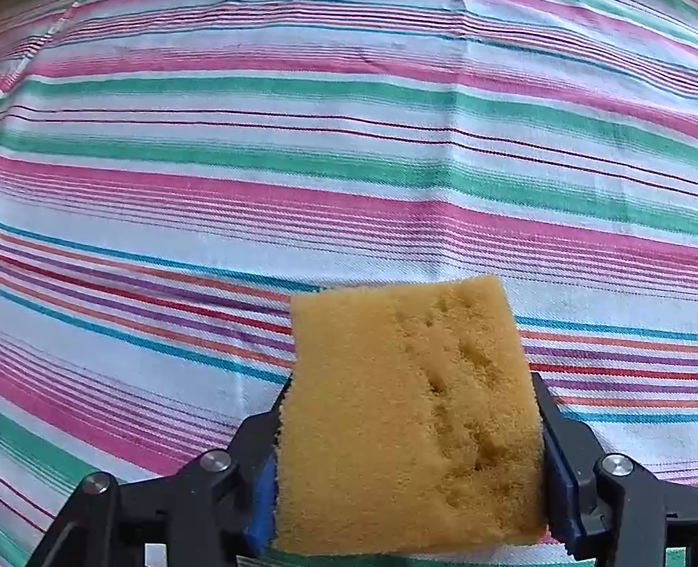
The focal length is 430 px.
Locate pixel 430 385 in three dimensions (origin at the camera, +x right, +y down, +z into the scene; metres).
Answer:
(0.018, 0.023, 0.094)

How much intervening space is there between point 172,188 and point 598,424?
17.8 centimetres

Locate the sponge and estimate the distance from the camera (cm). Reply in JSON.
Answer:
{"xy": [410, 422], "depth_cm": 9.0}

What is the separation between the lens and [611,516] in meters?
0.06

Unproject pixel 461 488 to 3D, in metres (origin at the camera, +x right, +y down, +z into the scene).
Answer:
(0.023, 0.044, 0.082)

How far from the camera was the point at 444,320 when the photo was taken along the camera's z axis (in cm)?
10.3

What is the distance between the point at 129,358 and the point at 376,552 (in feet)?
0.33

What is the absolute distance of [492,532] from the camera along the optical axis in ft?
0.25

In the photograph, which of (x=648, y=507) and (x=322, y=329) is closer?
(x=648, y=507)

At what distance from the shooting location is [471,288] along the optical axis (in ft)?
0.35

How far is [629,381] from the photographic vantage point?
11.3 centimetres

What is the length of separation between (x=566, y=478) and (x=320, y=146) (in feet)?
0.47

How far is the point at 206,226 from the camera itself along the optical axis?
152 mm

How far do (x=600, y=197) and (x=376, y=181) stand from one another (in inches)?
3.54

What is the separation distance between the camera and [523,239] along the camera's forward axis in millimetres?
140

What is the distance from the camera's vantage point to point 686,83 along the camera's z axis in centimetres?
17.4

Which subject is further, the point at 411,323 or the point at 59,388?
the point at 59,388

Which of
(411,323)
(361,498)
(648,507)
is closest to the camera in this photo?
(648,507)
